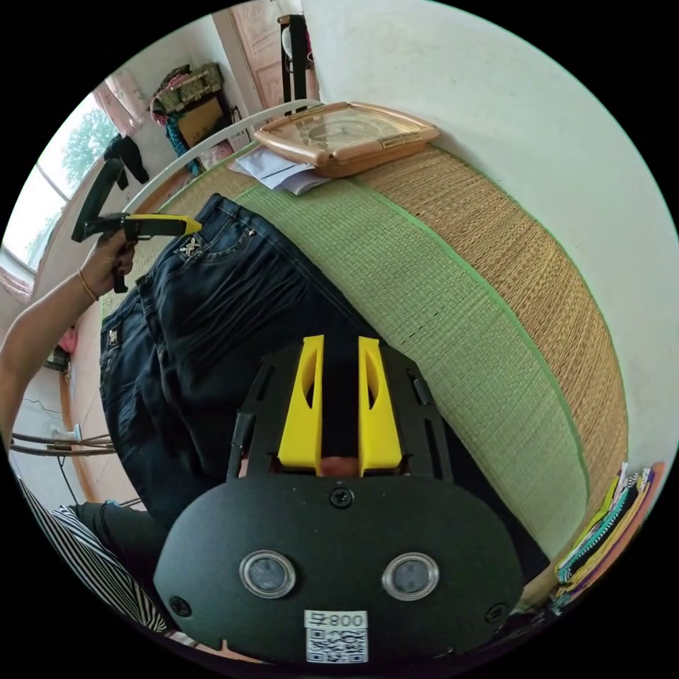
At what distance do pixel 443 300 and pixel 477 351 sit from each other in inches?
4.02

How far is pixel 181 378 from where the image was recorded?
0.283m

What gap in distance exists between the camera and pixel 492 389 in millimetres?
266

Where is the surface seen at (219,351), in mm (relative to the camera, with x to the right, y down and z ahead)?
(-209, 12, 299)

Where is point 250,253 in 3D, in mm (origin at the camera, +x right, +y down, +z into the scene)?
(-179, -177, 339)

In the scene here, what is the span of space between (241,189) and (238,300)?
0.390 metres

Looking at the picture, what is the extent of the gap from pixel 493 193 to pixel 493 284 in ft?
1.094

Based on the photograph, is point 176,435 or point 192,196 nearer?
point 176,435

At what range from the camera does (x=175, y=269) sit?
33.6cm

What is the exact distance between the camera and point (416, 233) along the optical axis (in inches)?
13.09

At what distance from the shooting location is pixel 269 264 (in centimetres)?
33.3

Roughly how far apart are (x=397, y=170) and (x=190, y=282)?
0.563m

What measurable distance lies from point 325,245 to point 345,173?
0.734ft

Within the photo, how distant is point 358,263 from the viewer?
33.0 cm

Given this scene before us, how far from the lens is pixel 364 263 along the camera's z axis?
329 millimetres

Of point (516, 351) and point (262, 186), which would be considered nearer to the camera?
point (516, 351)

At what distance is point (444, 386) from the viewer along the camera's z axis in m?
0.277

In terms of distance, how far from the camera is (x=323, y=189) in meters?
0.380

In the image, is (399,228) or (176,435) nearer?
(176,435)

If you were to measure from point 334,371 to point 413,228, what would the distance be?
0.312 meters

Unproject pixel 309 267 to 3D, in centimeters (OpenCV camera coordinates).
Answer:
(-5.8, -13.5, 32.6)
